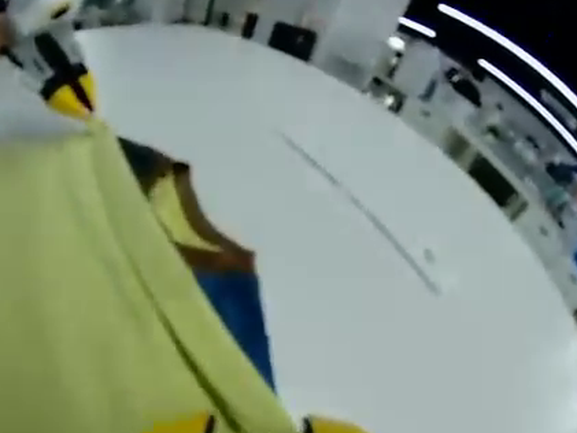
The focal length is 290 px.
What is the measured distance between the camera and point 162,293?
0.16 m

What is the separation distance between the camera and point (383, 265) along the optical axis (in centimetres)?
26.9

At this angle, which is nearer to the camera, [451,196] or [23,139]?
[23,139]

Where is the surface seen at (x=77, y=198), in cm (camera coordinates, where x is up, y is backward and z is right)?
(2.6, -19.6, -17.4)

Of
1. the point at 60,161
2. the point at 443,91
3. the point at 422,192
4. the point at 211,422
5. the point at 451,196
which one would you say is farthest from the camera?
the point at 443,91

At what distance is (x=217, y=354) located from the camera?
5.51 inches

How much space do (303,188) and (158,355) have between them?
230 millimetres

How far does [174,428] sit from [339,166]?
14.41 inches

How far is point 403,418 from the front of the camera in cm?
15.6

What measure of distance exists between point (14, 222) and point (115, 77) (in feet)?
1.37

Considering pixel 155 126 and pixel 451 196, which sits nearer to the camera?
pixel 155 126

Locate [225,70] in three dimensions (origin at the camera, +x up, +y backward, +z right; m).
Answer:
(0.361, -0.623, -0.136)

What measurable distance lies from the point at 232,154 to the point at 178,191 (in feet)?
0.34

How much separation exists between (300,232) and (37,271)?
21.8cm

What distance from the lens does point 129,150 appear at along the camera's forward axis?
0.874 feet

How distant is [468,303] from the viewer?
28.5 centimetres

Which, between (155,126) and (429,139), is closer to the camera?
(155,126)

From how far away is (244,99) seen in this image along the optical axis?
19.16 inches

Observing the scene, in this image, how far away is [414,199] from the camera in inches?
16.50

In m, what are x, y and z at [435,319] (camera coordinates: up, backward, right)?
(-0.091, -0.242, 0.146)

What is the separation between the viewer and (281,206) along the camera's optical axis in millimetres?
278

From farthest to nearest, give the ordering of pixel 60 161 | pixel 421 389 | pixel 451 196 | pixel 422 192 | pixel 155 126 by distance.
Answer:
pixel 451 196
pixel 422 192
pixel 155 126
pixel 60 161
pixel 421 389

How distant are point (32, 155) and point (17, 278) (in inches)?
6.92
